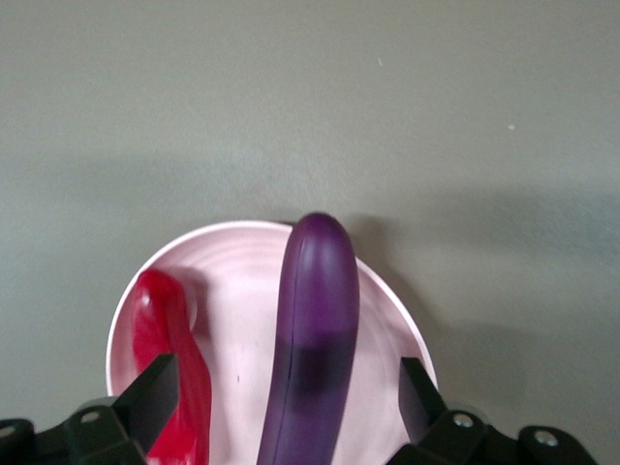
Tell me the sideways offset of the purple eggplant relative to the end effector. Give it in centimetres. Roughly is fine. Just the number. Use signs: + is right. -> +1
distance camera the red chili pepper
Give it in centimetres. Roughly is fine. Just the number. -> 22
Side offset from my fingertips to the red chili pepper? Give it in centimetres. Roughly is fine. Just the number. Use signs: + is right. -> -6
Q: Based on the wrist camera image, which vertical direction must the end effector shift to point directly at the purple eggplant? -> up
